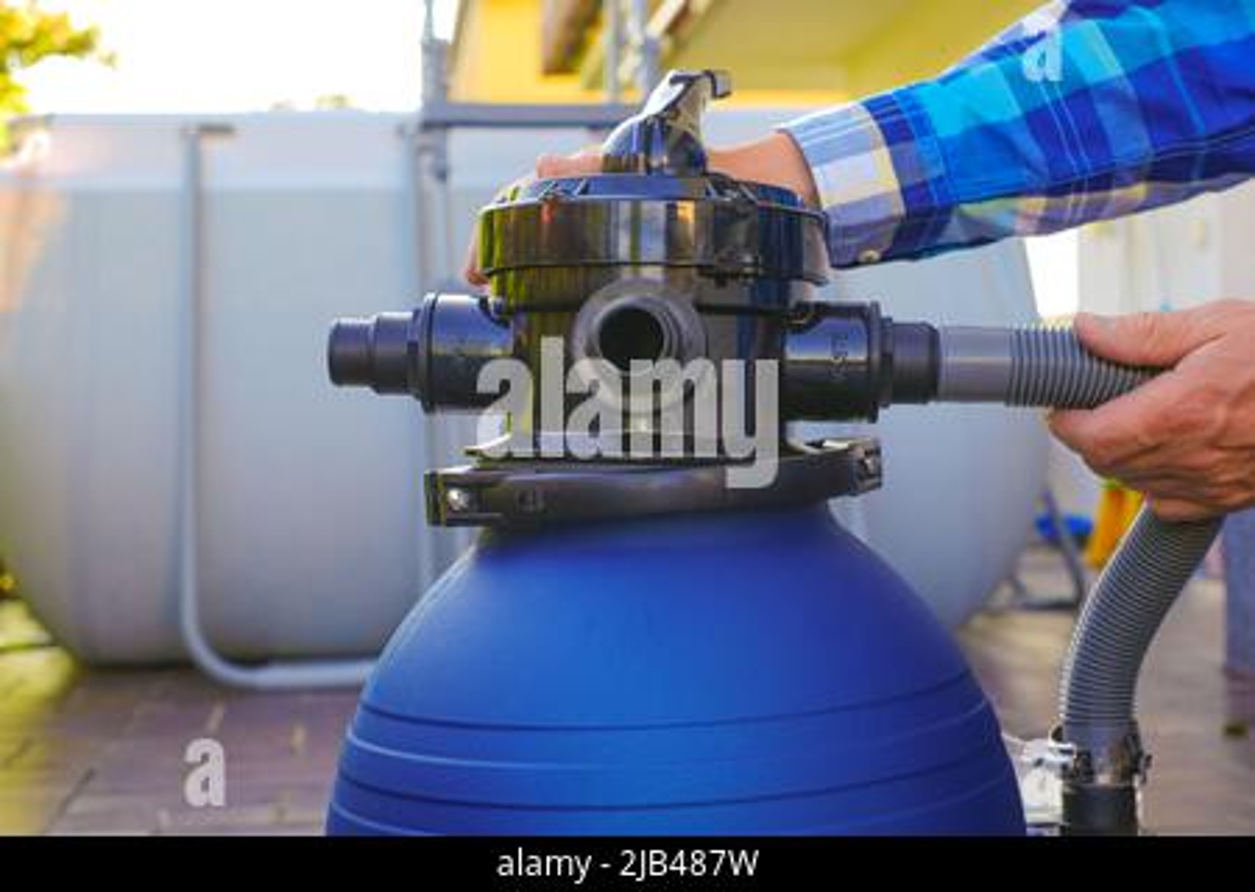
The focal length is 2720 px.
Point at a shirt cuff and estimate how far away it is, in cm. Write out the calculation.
Pixel: (852, 182)
Edge pixels: (832, 110), (877, 260)
Apparent size = sqrt((877 - 832)^2 + (260 - 110)^2) = 157 px
Physical size ≈ 8.1 cm
Depth = focal length * physical size / apparent size = 2720 * 8.1 / 157 = 140.3 cm
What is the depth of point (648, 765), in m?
1.111
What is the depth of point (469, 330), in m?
1.199
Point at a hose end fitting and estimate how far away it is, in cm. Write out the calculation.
Pixel: (1103, 781)
Edge pixels: (1100, 834), (1103, 734)
Apparent size = sqrt((1103 - 1100)^2 + (834 - 734)^2) = 100 px
Physical size ≈ 5.1 cm
Depth = focal length * physical size / apparent size = 2720 * 5.1 / 100 = 138.7 cm
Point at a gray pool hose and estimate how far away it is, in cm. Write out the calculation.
Pixel: (1122, 581)
Edge pixels: (1038, 330), (1133, 832)
Apparent size = sqrt((1133 - 1038)^2 + (832 - 330)^2) = 511 px
Physical size ≈ 25.8 cm
Depth = focal length * physical size / apparent size = 2720 * 25.8 / 511 = 137.3 cm
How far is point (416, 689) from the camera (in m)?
1.175
